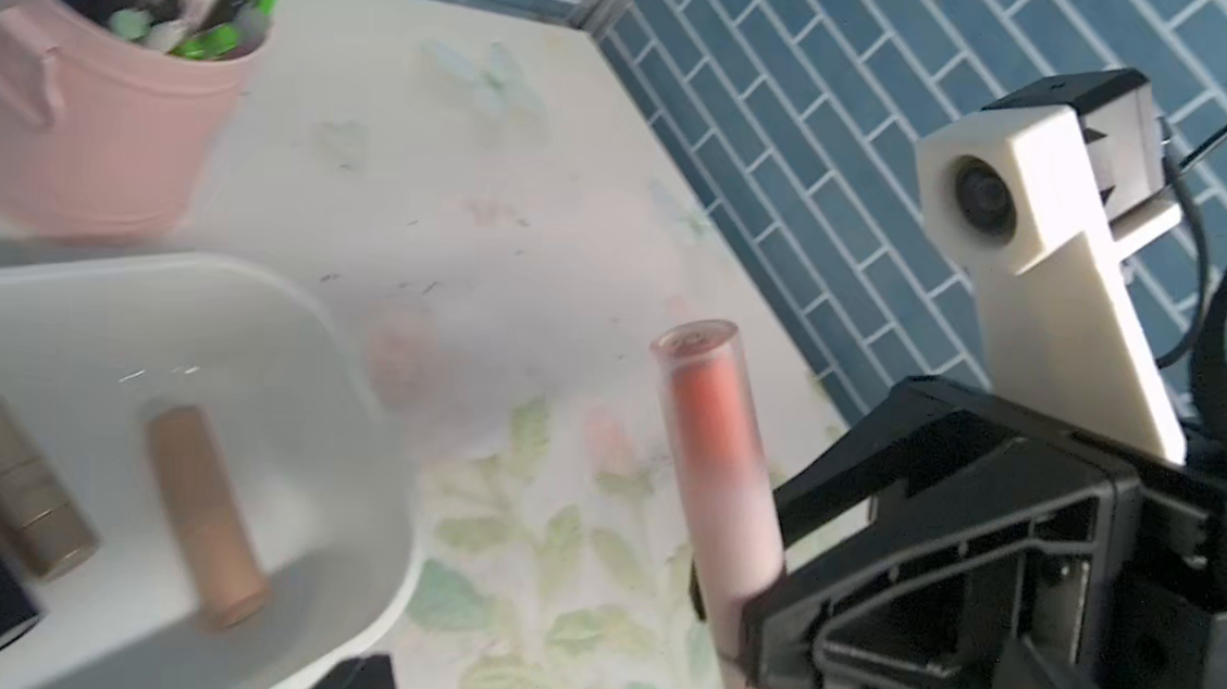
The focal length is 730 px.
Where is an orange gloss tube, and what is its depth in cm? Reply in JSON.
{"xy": [713, 431], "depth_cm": 13.8}
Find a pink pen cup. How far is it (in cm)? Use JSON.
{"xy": [89, 118], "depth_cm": 28.6}
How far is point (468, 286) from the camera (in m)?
0.502
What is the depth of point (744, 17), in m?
0.777
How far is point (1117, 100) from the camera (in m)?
0.160
